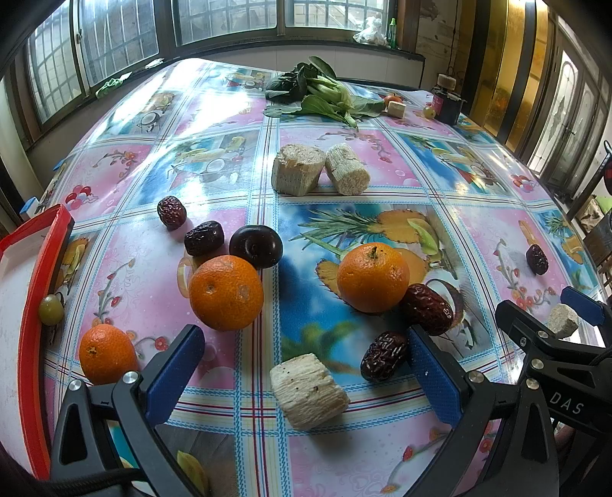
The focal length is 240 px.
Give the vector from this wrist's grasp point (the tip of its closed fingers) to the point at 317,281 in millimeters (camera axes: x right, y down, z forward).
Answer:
(8, -21, 3)

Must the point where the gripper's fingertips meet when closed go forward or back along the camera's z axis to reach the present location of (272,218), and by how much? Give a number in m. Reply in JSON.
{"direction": "forward", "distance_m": 0.032}

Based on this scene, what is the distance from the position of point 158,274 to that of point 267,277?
75mm

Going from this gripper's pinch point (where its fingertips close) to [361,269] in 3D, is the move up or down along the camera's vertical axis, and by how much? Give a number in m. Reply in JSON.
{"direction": "up", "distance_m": 0.030}

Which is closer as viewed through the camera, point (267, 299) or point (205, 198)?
point (267, 299)

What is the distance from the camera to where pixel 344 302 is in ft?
0.413

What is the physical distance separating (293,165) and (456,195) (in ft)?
0.511

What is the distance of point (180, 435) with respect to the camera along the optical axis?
79 millimetres

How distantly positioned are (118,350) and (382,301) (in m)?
0.133

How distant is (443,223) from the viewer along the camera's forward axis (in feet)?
0.537

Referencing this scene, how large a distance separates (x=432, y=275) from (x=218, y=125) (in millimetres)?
310

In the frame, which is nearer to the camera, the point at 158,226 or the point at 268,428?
the point at 268,428

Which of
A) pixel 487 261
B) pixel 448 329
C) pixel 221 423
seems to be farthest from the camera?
pixel 487 261

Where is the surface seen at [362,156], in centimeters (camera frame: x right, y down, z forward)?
(5.9, -10.2, 21.6)

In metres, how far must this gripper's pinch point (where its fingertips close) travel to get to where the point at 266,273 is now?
0.034

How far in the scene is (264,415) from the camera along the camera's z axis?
90 mm

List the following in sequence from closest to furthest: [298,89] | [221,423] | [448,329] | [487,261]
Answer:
[221,423] < [448,329] < [487,261] < [298,89]

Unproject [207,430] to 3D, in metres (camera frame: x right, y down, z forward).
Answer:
(-0.046, 0.082, 0.083)

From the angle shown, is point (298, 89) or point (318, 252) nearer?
point (318, 252)

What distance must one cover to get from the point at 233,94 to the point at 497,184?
427 millimetres

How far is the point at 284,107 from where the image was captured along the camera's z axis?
305 millimetres

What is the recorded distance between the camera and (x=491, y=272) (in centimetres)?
13.6

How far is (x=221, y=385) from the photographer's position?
98 mm

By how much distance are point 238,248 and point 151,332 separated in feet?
0.241

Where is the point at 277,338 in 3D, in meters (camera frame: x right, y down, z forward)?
(-0.013, 0.041, 0.114)

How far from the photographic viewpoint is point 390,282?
0.340 ft

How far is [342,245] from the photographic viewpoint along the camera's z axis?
0.489ft
